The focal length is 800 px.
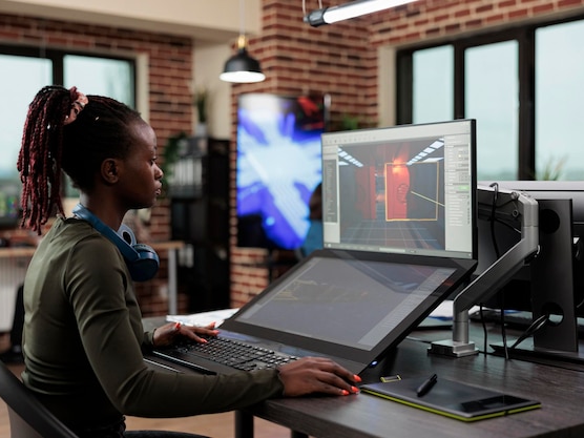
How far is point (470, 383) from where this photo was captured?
156 cm

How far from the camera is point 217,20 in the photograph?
6.00 metres

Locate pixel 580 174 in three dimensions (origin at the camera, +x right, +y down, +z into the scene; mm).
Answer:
(1908, -292, 5307)

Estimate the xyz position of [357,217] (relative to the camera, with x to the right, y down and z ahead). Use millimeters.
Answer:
(168, -3, 2044)

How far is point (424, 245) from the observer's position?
1873mm

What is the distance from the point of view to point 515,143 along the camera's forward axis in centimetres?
572

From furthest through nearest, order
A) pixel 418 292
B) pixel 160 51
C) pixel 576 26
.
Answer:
pixel 160 51 → pixel 576 26 → pixel 418 292

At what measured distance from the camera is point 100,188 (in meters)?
1.57

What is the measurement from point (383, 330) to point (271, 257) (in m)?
4.12

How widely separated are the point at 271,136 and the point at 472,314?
332cm

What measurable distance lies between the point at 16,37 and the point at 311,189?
2.67 meters

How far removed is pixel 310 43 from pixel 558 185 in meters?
4.36

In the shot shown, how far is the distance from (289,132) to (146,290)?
6.84 ft

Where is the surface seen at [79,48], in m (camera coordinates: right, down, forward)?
(-1.74, -1.39, 6.49)

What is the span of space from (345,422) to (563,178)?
4.45 m

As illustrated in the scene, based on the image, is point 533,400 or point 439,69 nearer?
point 533,400

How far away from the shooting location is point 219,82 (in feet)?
21.9

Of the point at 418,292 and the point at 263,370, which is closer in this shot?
the point at 263,370

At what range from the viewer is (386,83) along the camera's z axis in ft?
21.4

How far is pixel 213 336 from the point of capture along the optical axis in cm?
190

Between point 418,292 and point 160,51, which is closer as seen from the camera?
point 418,292

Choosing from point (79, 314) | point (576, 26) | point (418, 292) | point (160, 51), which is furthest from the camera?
point (160, 51)

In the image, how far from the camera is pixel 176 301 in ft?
22.5
